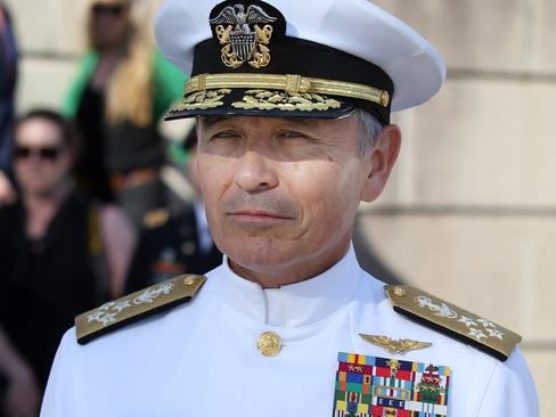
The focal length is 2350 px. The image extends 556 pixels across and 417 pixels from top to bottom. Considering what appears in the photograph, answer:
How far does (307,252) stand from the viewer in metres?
4.38

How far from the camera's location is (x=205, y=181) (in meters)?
4.38

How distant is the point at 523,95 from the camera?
12.2 m

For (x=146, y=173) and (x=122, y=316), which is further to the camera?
(x=146, y=173)

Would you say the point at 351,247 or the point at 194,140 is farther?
the point at 194,140

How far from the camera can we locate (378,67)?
4648 mm

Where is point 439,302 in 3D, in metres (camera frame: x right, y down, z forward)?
(0.34, 0.20, 4.92)

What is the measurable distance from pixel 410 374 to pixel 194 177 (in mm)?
5167

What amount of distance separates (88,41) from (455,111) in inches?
74.2

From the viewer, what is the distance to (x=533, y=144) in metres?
12.2

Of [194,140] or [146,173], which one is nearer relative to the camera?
[194,140]

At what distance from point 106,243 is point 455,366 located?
5.72m

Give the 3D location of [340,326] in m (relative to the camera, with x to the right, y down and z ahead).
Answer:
(0.12, 0.23, 4.65)

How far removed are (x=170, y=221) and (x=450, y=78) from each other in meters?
2.72

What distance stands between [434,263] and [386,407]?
289 inches

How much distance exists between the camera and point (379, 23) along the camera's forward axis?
4453 mm

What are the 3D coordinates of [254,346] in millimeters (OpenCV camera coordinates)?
(-46, 271, 4586)

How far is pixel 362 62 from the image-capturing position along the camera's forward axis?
4562mm

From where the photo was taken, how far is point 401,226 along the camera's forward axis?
11682 millimetres

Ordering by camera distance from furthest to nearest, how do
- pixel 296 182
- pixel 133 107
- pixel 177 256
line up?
pixel 133 107
pixel 177 256
pixel 296 182

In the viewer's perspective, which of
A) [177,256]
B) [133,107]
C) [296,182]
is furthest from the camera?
[133,107]

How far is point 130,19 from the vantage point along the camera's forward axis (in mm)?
11553

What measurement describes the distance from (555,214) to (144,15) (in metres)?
2.46
